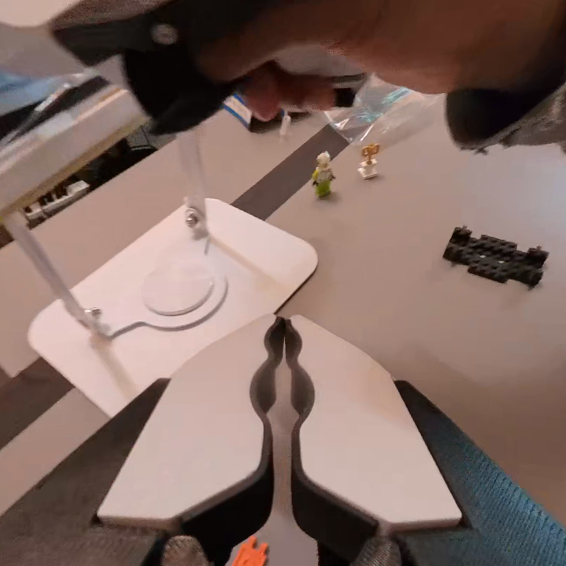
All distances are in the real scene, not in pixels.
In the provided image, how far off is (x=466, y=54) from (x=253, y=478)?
14.7 centimetres

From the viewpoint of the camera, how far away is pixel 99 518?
5.7cm

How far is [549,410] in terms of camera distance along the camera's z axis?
248mm

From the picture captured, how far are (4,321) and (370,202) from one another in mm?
364

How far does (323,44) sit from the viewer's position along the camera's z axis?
0.442 feet

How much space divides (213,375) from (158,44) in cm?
9.0

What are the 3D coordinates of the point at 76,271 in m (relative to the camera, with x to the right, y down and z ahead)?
(-0.197, -0.007, 0.372)

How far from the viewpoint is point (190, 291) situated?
32.9 centimetres

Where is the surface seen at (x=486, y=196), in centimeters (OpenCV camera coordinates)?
(20.9, -8.3, 40.3)

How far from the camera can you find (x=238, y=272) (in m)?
0.352

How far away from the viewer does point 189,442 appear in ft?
0.239

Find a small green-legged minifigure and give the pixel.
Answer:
(323, 176)

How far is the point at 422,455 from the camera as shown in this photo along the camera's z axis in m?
0.070

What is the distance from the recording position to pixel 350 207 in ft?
1.339
